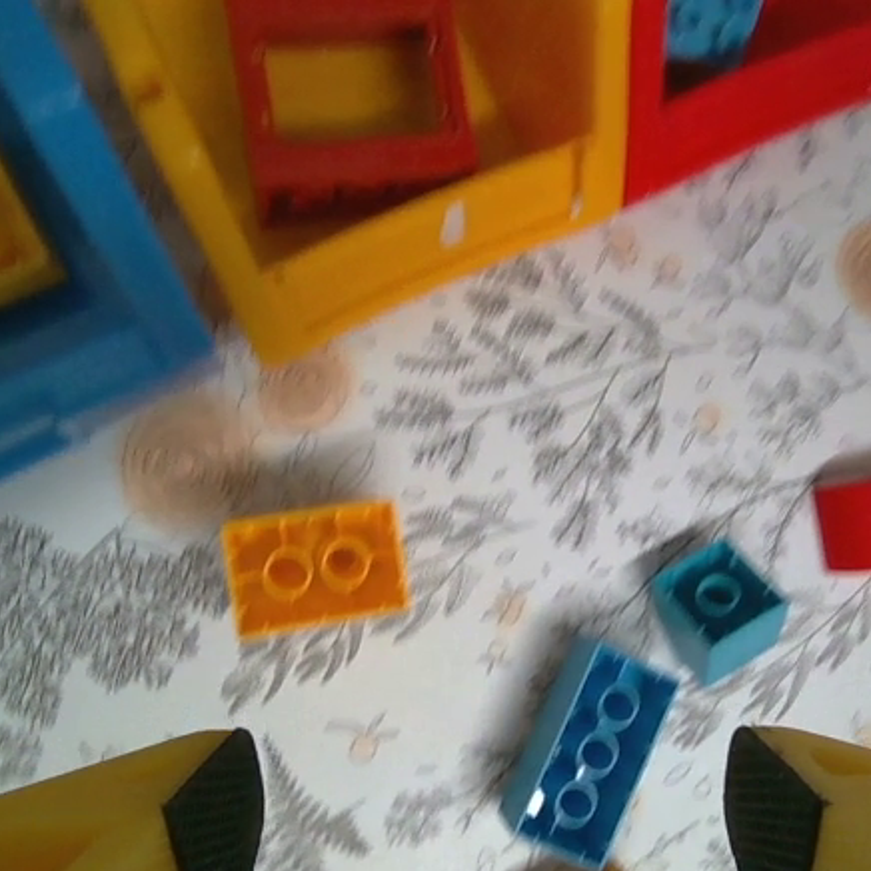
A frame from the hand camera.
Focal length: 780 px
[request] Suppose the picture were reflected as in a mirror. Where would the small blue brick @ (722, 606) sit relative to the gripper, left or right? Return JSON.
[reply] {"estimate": "left"}
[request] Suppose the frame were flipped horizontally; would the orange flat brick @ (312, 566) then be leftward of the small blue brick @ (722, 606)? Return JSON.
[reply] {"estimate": "no"}
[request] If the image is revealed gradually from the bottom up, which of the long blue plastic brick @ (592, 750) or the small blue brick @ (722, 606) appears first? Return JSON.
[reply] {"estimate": "the long blue plastic brick"}
